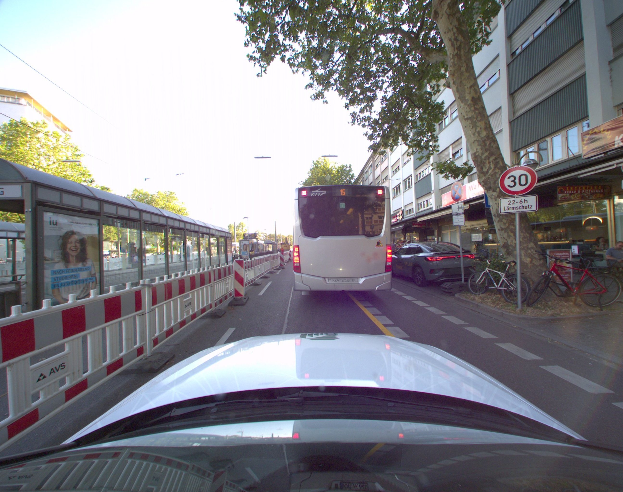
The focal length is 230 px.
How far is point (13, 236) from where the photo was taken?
10823 millimetres

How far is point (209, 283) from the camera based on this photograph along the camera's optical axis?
5.11m

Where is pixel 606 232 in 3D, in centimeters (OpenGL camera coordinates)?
(1005, 40, -805)

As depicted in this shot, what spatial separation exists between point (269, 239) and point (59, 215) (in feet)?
137

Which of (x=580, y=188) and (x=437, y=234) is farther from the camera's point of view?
(x=437, y=234)

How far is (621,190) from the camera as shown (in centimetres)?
762

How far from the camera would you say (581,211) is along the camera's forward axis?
41.2 ft

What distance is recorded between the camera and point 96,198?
17.1 feet

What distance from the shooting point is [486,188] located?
5.59 metres

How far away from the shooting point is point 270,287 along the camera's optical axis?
28.7ft

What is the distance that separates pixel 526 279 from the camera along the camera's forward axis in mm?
5059

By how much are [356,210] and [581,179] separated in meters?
8.75

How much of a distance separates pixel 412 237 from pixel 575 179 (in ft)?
51.5

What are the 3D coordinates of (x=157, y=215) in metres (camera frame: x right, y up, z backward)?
(-5.20, 0.93, -7.63)

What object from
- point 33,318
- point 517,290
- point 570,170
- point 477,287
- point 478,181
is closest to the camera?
point 33,318

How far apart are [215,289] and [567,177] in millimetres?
11054

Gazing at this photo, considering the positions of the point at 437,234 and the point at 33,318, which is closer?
the point at 33,318

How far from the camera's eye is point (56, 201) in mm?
4387

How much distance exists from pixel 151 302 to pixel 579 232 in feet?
71.6

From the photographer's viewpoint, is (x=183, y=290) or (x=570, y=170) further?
(x=570, y=170)

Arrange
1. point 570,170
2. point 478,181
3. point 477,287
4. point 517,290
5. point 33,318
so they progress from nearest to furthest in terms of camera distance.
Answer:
point 33,318, point 517,290, point 478,181, point 477,287, point 570,170

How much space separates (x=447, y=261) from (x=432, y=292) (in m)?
1.23

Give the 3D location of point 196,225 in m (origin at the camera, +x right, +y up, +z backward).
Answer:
(-5.48, 0.87, -10.67)
